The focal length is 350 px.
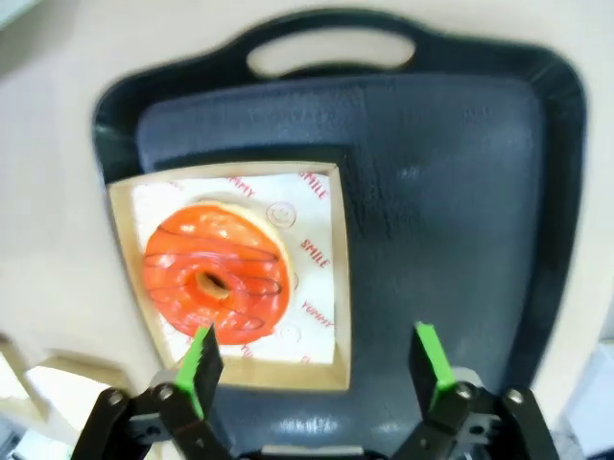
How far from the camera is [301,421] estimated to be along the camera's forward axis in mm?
278

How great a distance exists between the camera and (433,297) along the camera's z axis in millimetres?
216

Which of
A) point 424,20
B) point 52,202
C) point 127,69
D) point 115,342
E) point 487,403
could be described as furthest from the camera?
point 115,342

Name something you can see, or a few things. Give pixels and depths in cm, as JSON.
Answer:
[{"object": "glossy red donut", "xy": [216, 273], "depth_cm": 18.3}, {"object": "paper-lined box", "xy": [321, 278], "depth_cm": 21.0}]

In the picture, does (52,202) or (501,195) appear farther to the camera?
(52,202)

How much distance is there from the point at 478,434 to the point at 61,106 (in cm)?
29.2

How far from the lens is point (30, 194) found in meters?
0.219

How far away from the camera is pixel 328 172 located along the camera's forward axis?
18.2 centimetres

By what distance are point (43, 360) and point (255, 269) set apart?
0.347 meters

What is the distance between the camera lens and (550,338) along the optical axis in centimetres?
19.4

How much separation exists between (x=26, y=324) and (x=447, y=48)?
45.7cm

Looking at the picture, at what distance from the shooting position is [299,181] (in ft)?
0.612

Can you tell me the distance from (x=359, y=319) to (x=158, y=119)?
18.2 cm

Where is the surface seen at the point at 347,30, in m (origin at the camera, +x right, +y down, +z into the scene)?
(0.019, -0.109, 0.160)

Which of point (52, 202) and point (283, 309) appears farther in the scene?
point (52, 202)

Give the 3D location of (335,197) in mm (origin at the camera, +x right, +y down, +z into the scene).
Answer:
(13, -21, 185)

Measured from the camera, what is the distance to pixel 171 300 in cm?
19.0

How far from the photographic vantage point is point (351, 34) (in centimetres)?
16.1
